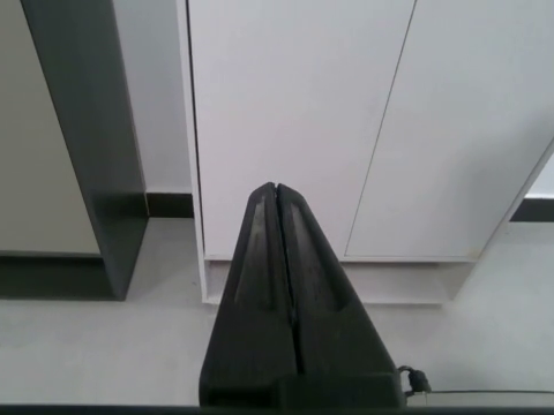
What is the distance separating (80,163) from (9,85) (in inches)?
5.45

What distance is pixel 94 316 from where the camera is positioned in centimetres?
74.6

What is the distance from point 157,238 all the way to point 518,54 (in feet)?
2.58

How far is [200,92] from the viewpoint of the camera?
0.51m

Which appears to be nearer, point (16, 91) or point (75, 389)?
point (16, 91)

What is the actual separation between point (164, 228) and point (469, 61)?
28.78 inches

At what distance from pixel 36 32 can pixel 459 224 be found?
2.359 ft

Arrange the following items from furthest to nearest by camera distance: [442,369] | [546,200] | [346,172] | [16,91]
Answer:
1. [546,200]
2. [442,369]
3. [346,172]
4. [16,91]

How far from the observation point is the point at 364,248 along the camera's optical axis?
0.73m

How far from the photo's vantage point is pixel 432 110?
0.56 meters

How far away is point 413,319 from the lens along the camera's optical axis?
0.83 meters

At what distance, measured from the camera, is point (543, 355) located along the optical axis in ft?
2.60

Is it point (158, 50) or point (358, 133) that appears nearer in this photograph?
point (358, 133)

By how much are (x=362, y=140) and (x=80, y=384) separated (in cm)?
64.7

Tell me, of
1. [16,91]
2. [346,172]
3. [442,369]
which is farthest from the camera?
[442,369]

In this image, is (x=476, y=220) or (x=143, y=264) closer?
(x=476, y=220)

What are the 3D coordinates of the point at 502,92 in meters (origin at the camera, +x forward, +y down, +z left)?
(0.556, -0.161, -0.314)

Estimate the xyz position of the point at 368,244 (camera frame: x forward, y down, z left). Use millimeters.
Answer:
(728, 71, -170)

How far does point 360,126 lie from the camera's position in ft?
1.85

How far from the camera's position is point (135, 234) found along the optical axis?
863 millimetres

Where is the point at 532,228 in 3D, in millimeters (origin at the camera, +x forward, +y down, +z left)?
(1063, 58, -680)

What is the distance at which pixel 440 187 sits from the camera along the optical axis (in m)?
0.65

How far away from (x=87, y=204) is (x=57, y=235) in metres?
0.10
